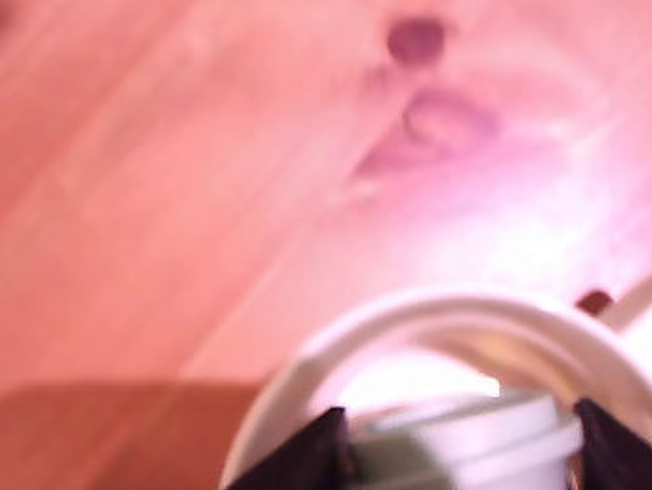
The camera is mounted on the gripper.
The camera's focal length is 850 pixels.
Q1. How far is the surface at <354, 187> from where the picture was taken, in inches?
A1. 8.3 in

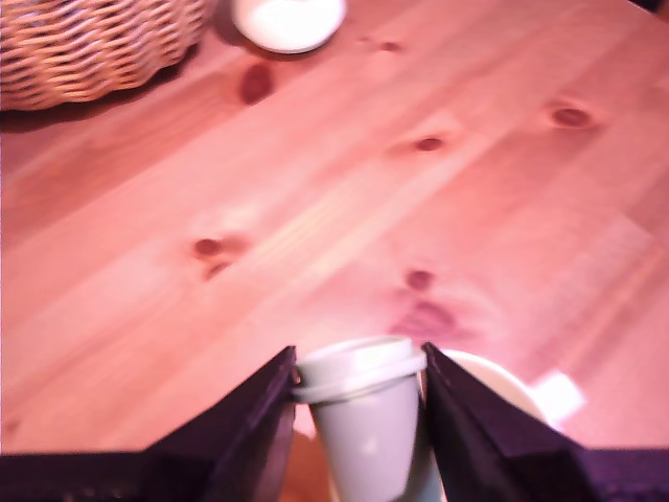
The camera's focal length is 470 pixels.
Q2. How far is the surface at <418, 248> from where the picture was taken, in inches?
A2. 11.0 in

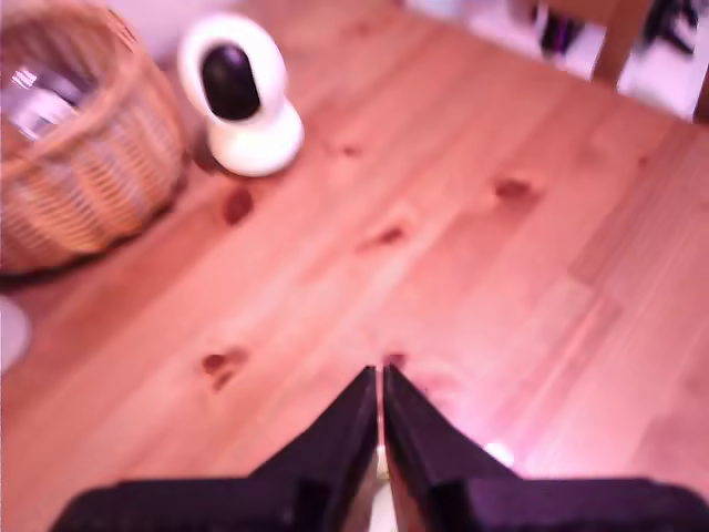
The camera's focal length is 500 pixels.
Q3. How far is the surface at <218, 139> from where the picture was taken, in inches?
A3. 15.8 in

